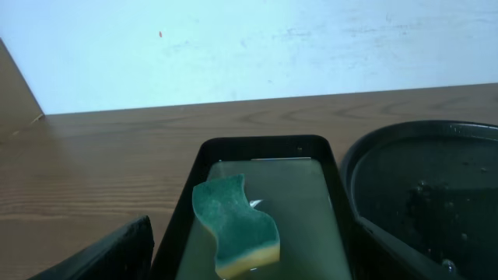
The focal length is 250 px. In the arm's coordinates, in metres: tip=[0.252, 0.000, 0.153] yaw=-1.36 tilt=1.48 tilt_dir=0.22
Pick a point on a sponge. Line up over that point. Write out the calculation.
Sponge: at (237, 226)
Where the gripper would land: below the image
Offset right in the image ~ -0.022 m
Offset up in the image ~ 0.112 m
Image right, in the arm's axes = (cos(yaw), sin(yaw)) = (cos(-1.36), sin(-1.36)) = (0.209, -0.978)
Image up, in the arm's axes = (-sin(yaw), cos(yaw)) = (0.978, 0.209)
Move = offset right * image right + offset up * image up = -0.022 * (0.209, -0.978) + 0.112 * (0.978, 0.209) = (0.105, 0.045) m
New position = tip + move = (0.252, 0.000) + (0.105, 0.045) = (0.357, 0.045) m
Length of the move = sqrt(0.105**2 + 0.045**2) = 0.114 m
Lined up already (within 0.02 m)? 0.114 >= 0.02, so no
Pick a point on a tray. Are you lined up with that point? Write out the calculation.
Tray: at (428, 195)
Where the gripper would land: below the image
Offset right in the image ~ 0.209 m
Offset up in the image ~ 0.165 m
Image right, in the arm's axes = (cos(yaw), sin(yaw)) = (cos(-1.36), sin(-1.36)) = (0.209, -0.978)
Image up, in the arm's axes = (-sin(yaw), cos(yaw)) = (0.978, 0.209)
Move = offset right * image right + offset up * image up = 0.209 * (0.209, -0.978) + 0.165 * (0.978, 0.209) = (0.205, -0.170) m
New position = tip + move = (0.252, 0.000) + (0.205, -0.170) = (0.457, -0.170) m
Length of the move = sqrt(0.205**2 + (-0.170)**2) = 0.266 m
Lined up (within 0.02 m)? 0.266 >= 0.02, so no
